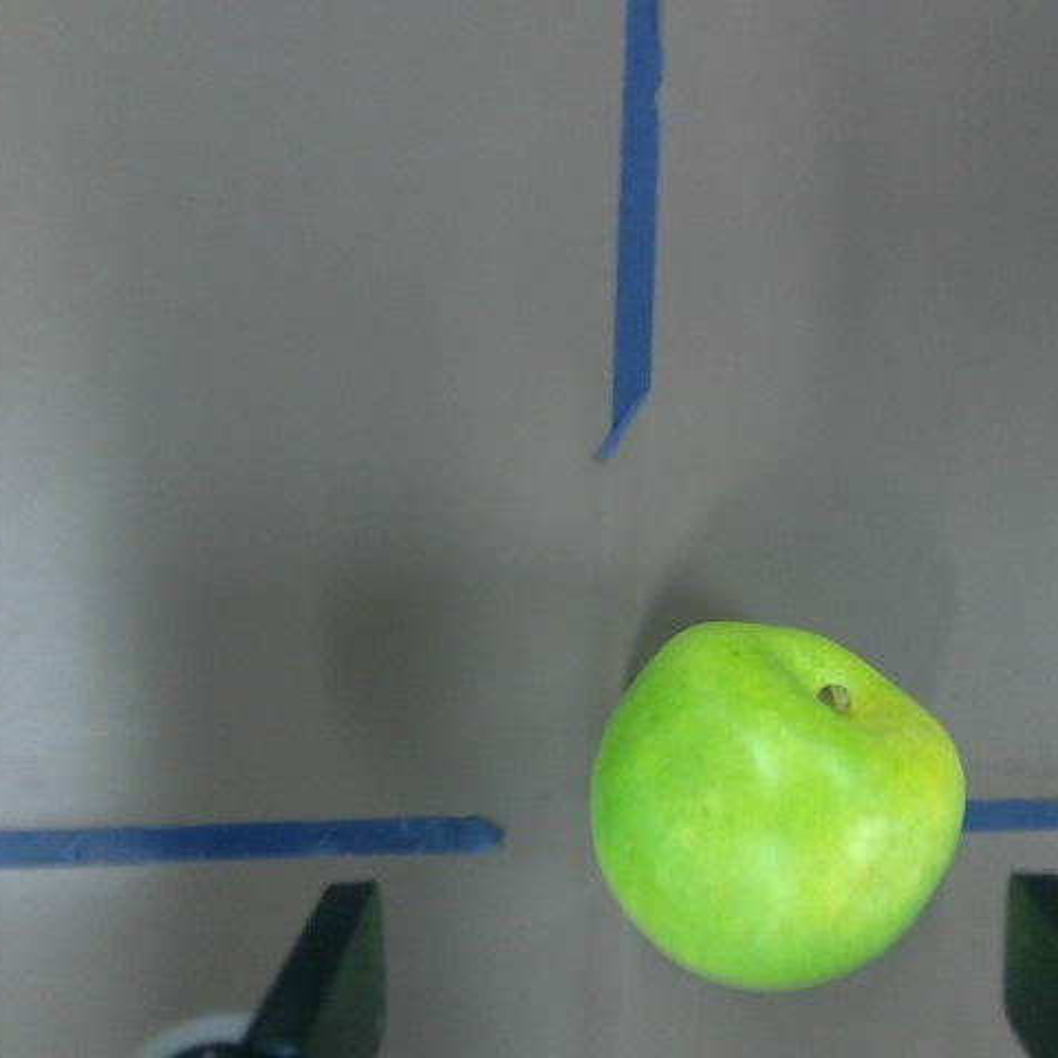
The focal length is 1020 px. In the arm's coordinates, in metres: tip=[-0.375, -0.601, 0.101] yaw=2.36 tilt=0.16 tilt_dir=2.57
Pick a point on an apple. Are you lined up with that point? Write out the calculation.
Apple: at (781, 794)
Going straight down, the gripper lands at: (626, 786)
Error right in the picture ≈ 0.028 m
Error up in the picture ≈ 0.002 m
Picture right, in the arm's axes = (cos(yaw), sin(yaw)) = (cos(2.36), sin(2.36)) = (-0.710, 0.704)
Picture up, in the arm's axes = (-sin(yaw), cos(yaw)) = (-0.704, -0.710)
Move = error right · picture right + error up · picture up = 0.028 · (-0.710, 0.704) + 0.002 · (-0.704, -0.710) = (-0.021, 0.018) m
New position = tip + move = (-0.375, -0.601) + (-0.021, 0.018) = (-0.396, -0.583) m
Length of the move = √((-0.021)² + 0.018²) = 0.028 m
Lined up (within 0.02 m)? 0.028 ≥ 0.02, so no
